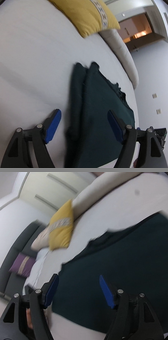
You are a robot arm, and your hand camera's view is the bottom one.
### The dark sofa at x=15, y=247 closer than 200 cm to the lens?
Yes.

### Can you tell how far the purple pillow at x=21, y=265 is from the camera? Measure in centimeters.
Looks like 101.5 cm.

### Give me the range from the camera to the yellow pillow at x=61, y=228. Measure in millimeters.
Looks like 622 mm.

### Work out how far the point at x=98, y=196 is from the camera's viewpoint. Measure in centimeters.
Its depth is about 50.4 cm.

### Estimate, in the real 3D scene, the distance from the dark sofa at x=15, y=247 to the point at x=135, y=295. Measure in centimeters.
Looks like 182.7 cm.

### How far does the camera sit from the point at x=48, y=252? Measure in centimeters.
Somewhere near 110.2 cm.

